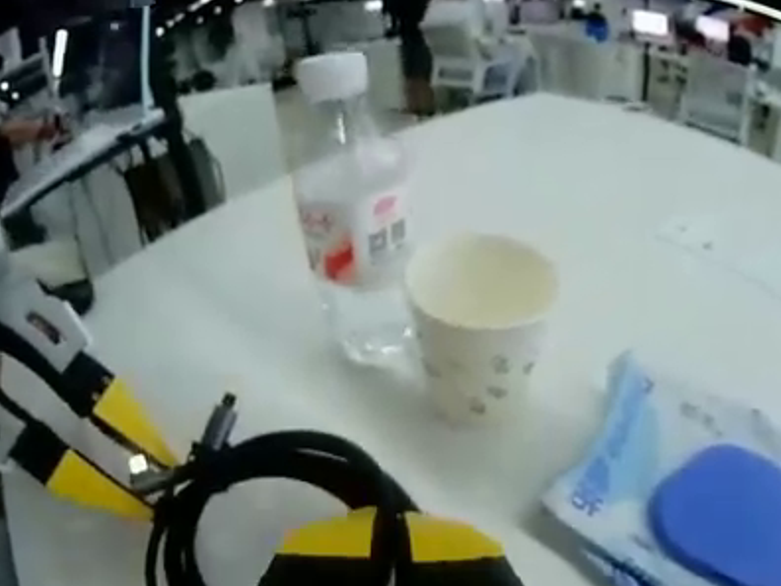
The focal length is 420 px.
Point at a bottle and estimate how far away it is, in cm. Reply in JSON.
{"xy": [350, 192], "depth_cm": 18.6}
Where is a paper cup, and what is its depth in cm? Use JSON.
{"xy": [482, 291], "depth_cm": 18.1}
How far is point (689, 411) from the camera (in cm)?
18.2
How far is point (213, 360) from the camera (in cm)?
28.4
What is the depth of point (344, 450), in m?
0.156
